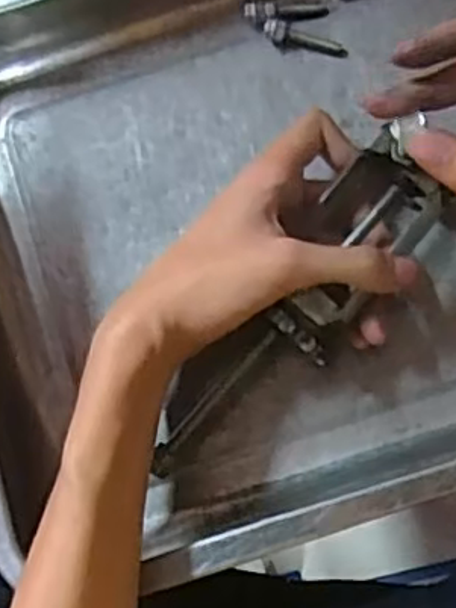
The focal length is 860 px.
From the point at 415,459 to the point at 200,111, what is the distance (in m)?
0.21

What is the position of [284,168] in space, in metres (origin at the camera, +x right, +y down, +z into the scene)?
(0.025, -0.060, 0.385)

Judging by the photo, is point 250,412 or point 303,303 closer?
point 303,303

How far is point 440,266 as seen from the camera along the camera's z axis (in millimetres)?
421

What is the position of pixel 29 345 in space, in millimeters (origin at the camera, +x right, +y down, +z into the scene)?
(-98, 21, 440)

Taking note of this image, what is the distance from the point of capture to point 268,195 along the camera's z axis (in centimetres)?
37.7

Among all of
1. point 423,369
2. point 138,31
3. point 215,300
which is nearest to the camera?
point 215,300

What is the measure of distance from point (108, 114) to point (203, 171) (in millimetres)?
58

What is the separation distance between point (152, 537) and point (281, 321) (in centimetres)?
12.8

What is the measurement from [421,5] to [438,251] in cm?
13.0

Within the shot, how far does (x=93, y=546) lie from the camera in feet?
1.11

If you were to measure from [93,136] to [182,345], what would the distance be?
146 mm

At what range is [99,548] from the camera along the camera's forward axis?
0.34 meters

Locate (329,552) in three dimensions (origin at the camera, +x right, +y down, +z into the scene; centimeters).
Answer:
(9.9, 24.2, 83.2)

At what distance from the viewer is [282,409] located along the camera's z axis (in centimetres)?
42.6

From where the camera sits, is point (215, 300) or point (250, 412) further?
point (250, 412)

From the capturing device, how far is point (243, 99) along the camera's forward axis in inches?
17.73

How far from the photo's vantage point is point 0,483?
0.40 m

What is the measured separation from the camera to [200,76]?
0.46 m

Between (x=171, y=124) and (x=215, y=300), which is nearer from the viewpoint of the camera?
(x=215, y=300)

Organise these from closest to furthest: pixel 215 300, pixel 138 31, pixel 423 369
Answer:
1. pixel 215 300
2. pixel 423 369
3. pixel 138 31

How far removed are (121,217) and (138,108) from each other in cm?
5.7

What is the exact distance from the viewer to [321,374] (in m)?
0.43
